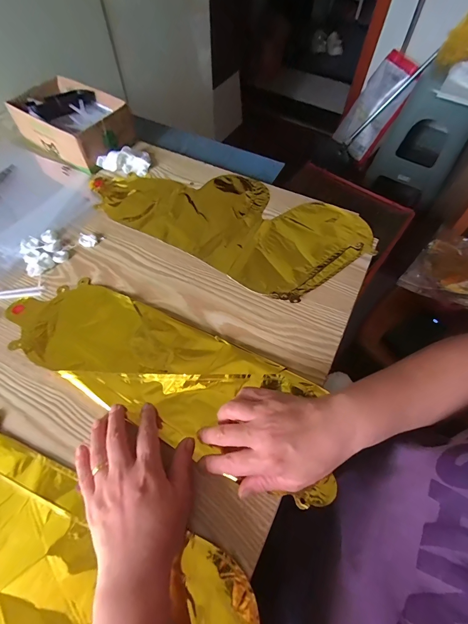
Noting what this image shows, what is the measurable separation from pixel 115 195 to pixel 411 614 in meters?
0.60

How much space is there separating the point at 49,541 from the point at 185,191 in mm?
501

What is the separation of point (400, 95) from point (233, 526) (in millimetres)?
2173

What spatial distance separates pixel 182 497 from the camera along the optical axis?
27.5cm

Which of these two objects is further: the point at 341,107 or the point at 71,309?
the point at 341,107

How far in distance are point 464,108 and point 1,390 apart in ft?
6.27

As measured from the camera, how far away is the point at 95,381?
1.178 ft

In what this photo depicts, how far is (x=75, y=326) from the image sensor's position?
39.5 cm

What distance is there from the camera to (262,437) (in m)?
0.28

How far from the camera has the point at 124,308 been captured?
1.342ft

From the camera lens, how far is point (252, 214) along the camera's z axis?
0.51m

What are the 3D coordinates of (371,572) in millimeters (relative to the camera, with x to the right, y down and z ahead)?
(105, 199, 234)

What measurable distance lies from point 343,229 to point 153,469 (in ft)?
1.40

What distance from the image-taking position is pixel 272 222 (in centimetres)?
48.7

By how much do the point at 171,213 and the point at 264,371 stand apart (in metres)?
0.30

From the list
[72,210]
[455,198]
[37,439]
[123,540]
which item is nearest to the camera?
[123,540]

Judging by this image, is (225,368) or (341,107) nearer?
(225,368)

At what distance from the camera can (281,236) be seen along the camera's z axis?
477 mm

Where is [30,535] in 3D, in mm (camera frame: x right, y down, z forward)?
(-186, 205, 281)

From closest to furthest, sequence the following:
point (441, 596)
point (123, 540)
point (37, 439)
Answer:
point (441, 596), point (123, 540), point (37, 439)

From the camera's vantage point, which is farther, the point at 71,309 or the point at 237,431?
the point at 71,309

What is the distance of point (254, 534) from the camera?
0.950 ft

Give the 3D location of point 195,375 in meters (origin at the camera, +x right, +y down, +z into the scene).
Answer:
(-0.045, 0.075, 0.358)
